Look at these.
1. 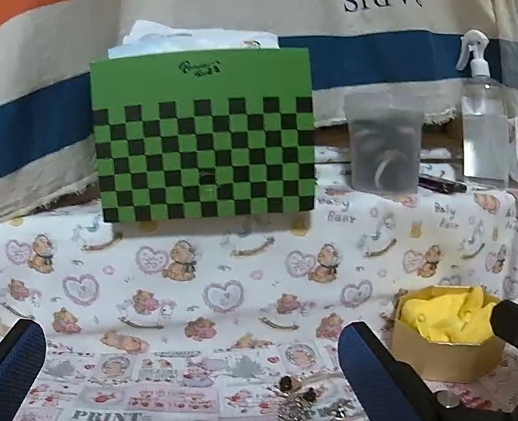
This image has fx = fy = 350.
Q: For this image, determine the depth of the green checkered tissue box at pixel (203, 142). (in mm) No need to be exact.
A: 257 mm
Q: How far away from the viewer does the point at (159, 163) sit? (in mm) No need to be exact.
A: 255 mm
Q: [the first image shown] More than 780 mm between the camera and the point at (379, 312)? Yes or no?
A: no
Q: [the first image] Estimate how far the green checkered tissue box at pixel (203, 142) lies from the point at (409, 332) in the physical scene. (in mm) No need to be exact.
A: 240 mm
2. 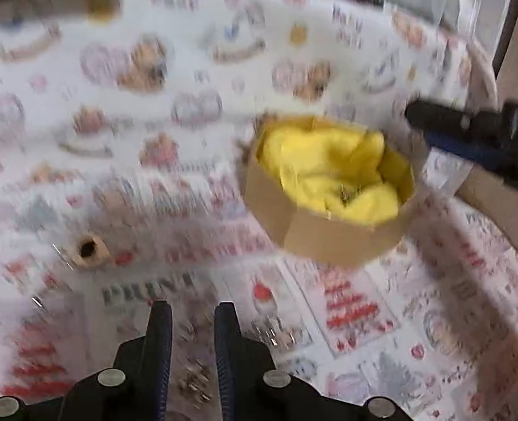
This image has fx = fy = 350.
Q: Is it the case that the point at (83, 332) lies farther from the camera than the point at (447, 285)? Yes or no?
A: no
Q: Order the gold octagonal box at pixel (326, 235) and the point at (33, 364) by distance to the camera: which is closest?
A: the point at (33, 364)
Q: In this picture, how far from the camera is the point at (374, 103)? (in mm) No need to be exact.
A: 289 mm
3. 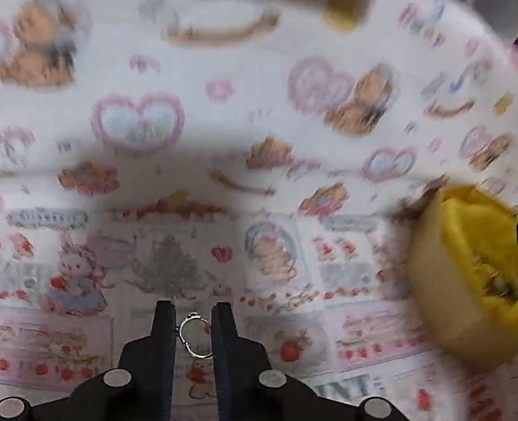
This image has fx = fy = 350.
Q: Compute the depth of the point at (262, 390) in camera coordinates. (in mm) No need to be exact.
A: 76 mm
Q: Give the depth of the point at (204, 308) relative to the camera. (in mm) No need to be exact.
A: 152 mm
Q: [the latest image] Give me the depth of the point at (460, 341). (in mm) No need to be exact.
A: 167 mm
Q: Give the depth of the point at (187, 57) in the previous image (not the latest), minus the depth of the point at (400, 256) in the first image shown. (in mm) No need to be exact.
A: -140 mm
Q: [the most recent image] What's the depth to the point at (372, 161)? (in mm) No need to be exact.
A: 178 mm
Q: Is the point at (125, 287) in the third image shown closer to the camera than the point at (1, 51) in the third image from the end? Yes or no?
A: yes
